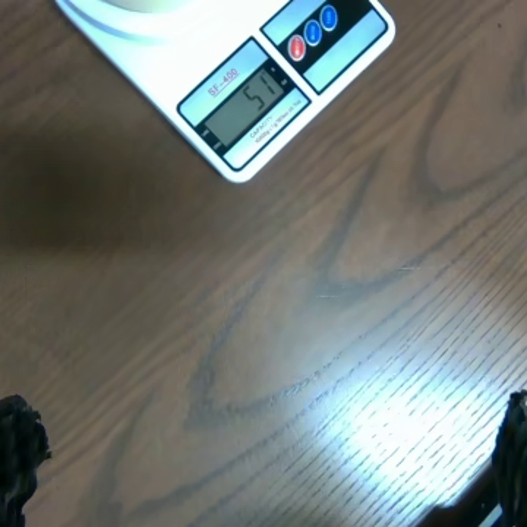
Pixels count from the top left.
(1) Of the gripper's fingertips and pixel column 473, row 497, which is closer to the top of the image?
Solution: The gripper's fingertips.
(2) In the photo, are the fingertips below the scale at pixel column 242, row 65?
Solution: Yes.
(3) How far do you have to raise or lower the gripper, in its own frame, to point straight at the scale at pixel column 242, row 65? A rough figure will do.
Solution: Up 5 cm.
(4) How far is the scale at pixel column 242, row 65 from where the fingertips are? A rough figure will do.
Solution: Approximately 26 cm.
